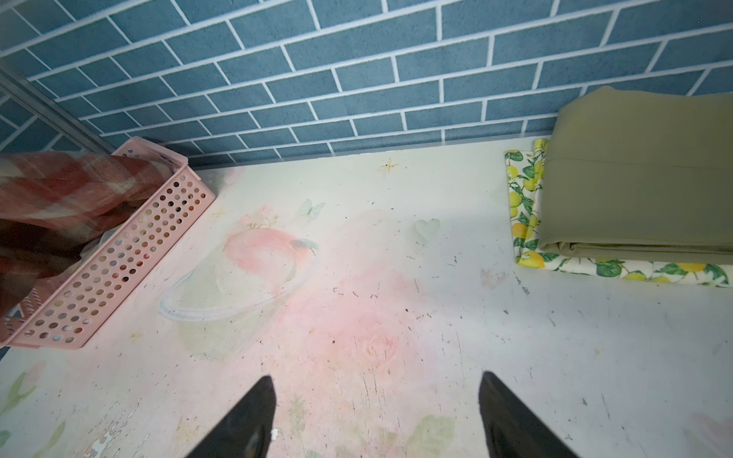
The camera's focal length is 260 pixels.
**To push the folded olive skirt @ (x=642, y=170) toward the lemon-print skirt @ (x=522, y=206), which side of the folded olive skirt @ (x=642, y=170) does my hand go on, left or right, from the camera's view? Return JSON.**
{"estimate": "right"}

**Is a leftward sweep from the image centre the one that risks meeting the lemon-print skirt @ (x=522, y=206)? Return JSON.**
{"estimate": "no"}

